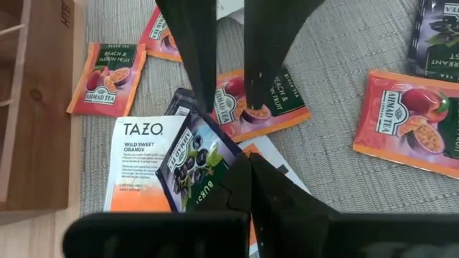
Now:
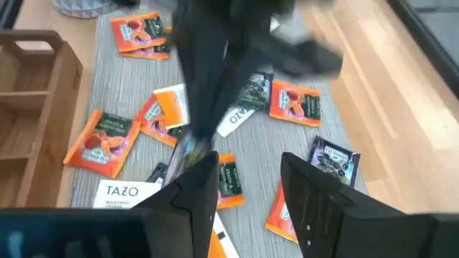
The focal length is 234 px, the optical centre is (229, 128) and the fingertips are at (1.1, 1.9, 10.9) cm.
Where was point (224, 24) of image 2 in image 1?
out of view
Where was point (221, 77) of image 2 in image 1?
out of view
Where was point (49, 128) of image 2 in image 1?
[30, 69]
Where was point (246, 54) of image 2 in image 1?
out of view
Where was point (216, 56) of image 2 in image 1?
out of view
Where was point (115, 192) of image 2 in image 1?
[134, 131]
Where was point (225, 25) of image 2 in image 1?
out of view
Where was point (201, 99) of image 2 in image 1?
out of view
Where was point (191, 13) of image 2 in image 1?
out of view
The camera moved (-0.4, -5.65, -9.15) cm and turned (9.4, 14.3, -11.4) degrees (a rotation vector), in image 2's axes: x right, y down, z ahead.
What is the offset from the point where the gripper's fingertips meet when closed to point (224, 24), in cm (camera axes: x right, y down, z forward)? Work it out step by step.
Match in image 1: out of view, so can't triangulate
Depth ~ 13.8 cm
Right of the camera = (x - centre x) * depth / focal length = (224 - 229) * 13.8 / 234 = -0.3 cm
Down from the camera = (y - centre y) * depth / focal length = (24 - 128) * 13.8 / 234 = -6.1 cm
Offset = (right, down, depth) - fingertips = (-0.3, -6.1, 13.8) - (1.1, 1.9, 10.9) = (-1.4, -8.0, 2.9) cm
If I closed now, would that point be between the fingertips? no
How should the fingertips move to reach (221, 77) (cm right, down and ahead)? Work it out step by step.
Match in image 1: out of view, so can't triangulate
Depth ~ 15.8 cm
Right of the camera = (x - centre x) * depth / focal length = (221 - 229) * 15.8 / 234 = -0.5 cm
Down from the camera = (y - centre y) * depth / focal length = (77 - 128) * 15.8 / 234 = -3.4 cm
Offset = (right, down, depth) - fingertips = (-0.5, -3.4, 15.8) - (1.1, 1.9, 10.9) = (-1.6, -5.3, 4.9) cm
If I closed now, would that point be between the fingertips? no
